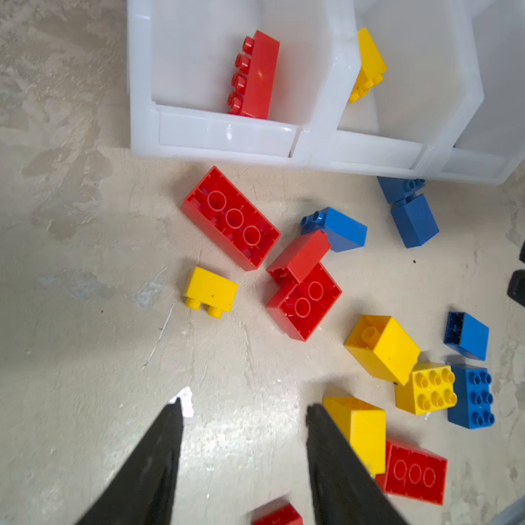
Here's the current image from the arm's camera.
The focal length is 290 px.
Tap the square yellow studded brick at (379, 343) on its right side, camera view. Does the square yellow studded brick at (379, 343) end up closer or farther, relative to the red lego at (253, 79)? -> closer
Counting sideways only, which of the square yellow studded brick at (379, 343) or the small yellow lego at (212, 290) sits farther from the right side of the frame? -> the small yellow lego
